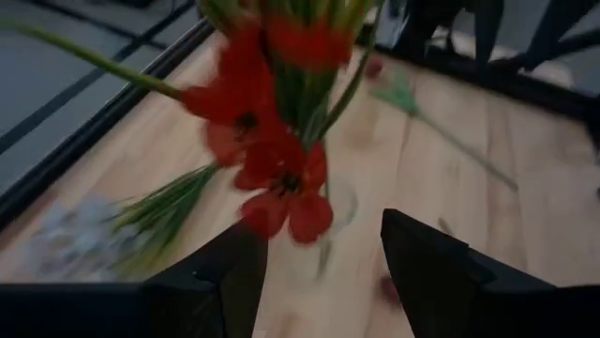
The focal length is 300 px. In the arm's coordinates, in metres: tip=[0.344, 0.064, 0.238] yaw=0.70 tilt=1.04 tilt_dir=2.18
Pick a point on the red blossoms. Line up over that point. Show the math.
Red blossoms: pixel (280, 178)
Spot straight below the gripper: (325, 234)
Gap right in the picture ≈ -0.018 m
Gap up in the picture ≈ 0.017 m
Picture right, in the arm's axes = (cos(yaw), sin(yaw)) = (cos(0.70), sin(0.70)) = (0.765, 0.644)
Picture up, in the arm's axes = (-sin(yaw), cos(yaw)) = (-0.644, 0.765)
Move = gap right × picture right + gap up × picture up = -0.018 × (0.765, 0.644) + 0.017 × (-0.644, 0.765) = (-0.025, 0.001) m
New position = tip + move = (0.344, 0.064) + (-0.025, 0.001) = (0.319, 0.065) m
Distance to move = √((-0.025)² + 0.001²) = 0.025 m
Lined up before the move (within 0.02 m)? 0.025 ≥ 0.02, so no
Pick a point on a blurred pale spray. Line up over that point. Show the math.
Blurred pale spray: pixel (65, 241)
Spot straight below the gripper: (325, 234)
Gap right in the picture ≈ -0.212 m
Gap up in the picture ≈ 0.076 m, after correcting for the viewing angle (in raw pixels, the point is below the landing spot)
Picture right, in the arm's axes = (cos(yaw), sin(yaw)) = (cos(0.70), sin(0.70)) = (0.765, 0.644)
Picture up, in the arm's axes = (-sin(yaw), cos(yaw)) = (-0.644, 0.765)
Move = gap right × picture right + gap up × picture up = -0.212 × (0.765, 0.644) + 0.076 × (-0.644, 0.765) = (-0.211, -0.078) m
New position = tip + move = (0.344, 0.064) + (-0.211, -0.078) = (0.133, -0.014) m
Distance to move = √((-0.211)² + (-0.078)²) = 0.225 m
Lined up before the move (within 0.02 m)? 0.225 ≥ 0.02, so no
